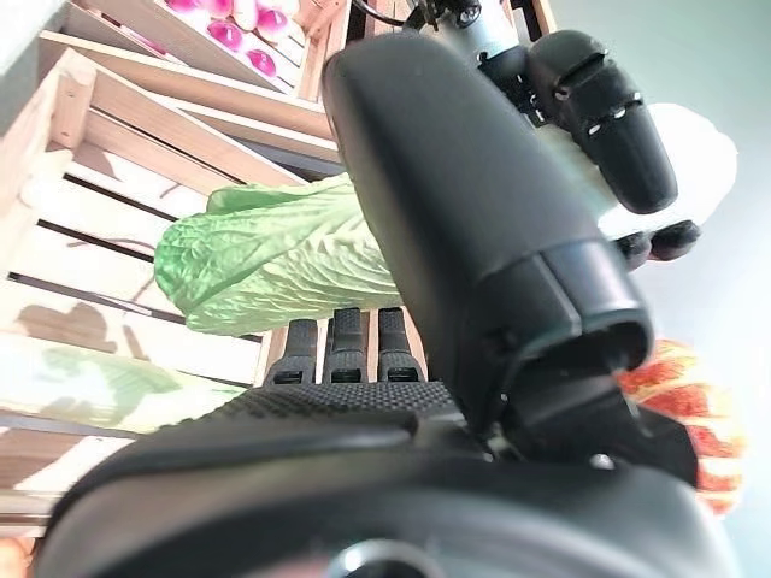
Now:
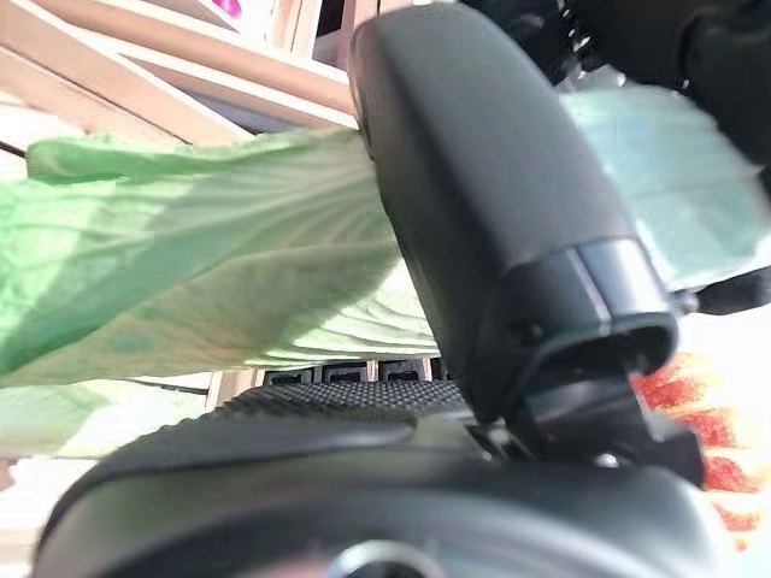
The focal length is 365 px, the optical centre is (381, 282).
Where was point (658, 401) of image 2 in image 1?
[641, 381]
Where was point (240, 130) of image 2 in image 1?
[280, 168]
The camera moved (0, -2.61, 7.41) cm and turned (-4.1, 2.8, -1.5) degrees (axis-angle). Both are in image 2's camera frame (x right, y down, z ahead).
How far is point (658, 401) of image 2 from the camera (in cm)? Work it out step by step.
Match in image 1: (641, 381)
Lens distortion: small
Corrected for the turn = (641, 381) rotated by (4.1, -2.8, 1.5) degrees = (609, 357)
Disparity in x = 609 - 658 = -49 px
Pixels from centre = 609 - 381 = 228 px
Depth = (focal length · move right - pixels from centre · move ahead) / disparity = (365 · 0 - 228 · 7.41) / (-49) = (0 - 1689.48) / (-49) = -1689.48 / (-49) = 34.5 cm
